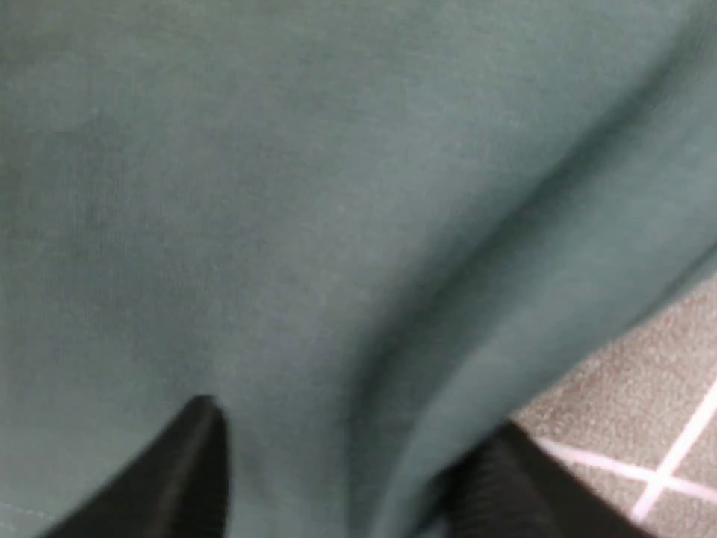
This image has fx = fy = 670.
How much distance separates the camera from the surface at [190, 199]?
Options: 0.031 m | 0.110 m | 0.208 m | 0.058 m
0.110 m
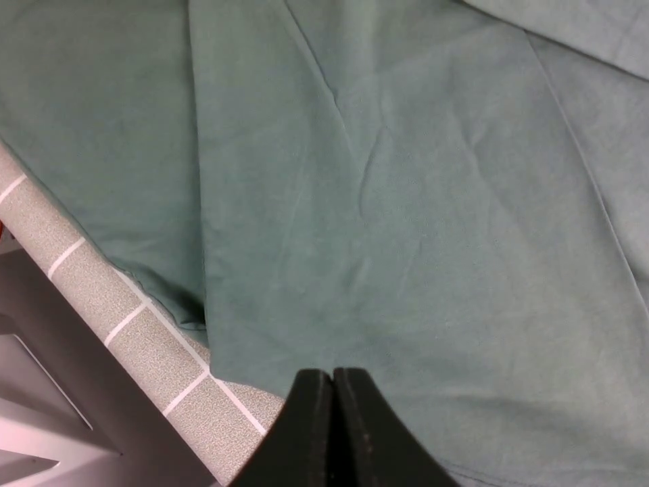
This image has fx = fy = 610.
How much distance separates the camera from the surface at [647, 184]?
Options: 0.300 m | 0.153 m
0.300 m
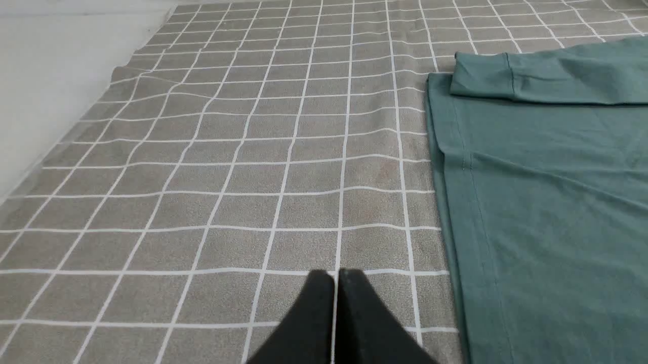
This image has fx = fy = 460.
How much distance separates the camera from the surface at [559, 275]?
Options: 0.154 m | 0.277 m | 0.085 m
0.277 m
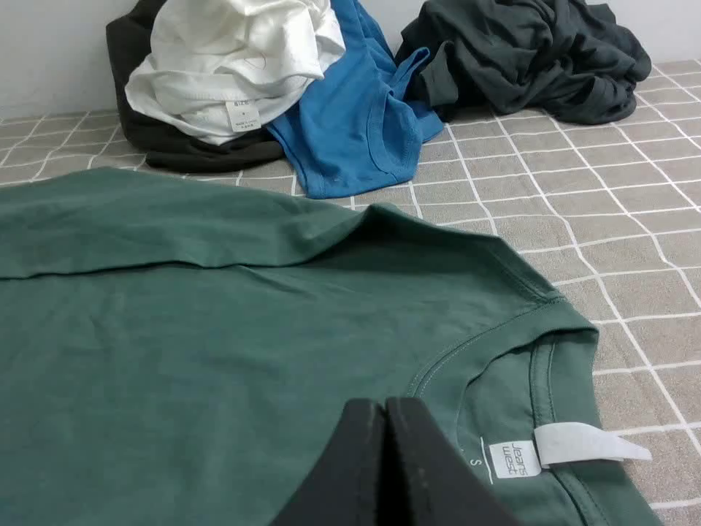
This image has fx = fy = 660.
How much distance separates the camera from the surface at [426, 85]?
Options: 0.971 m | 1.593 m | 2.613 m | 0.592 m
0.592 m
